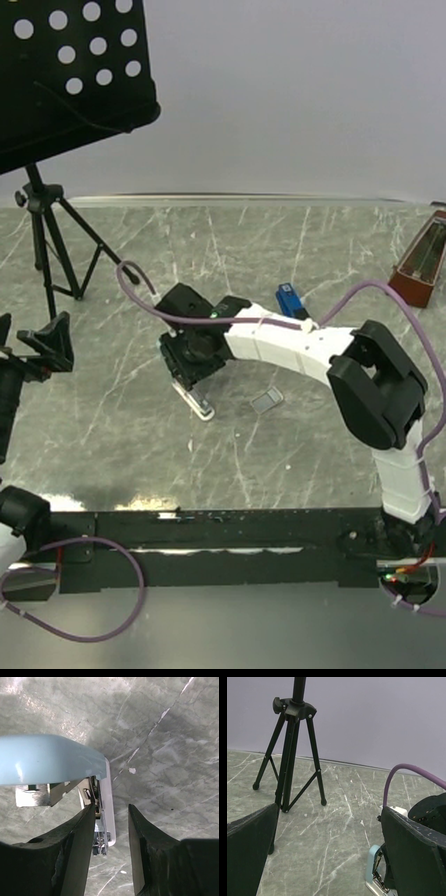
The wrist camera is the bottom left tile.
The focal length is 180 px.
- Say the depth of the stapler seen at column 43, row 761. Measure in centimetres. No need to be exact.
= 6
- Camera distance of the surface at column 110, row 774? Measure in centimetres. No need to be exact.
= 17
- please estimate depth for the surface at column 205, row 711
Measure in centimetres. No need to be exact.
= 14
